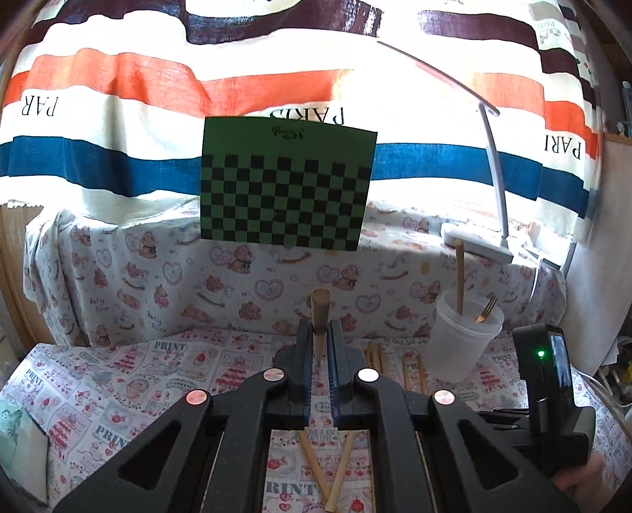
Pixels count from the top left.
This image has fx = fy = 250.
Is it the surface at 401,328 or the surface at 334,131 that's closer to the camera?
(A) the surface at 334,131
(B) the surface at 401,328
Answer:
A
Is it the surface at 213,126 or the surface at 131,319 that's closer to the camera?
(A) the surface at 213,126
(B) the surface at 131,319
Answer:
A
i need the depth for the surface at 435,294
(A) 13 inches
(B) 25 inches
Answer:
A
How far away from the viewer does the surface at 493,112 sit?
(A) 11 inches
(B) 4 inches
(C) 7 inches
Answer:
A
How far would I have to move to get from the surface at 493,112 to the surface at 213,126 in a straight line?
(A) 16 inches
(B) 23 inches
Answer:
A
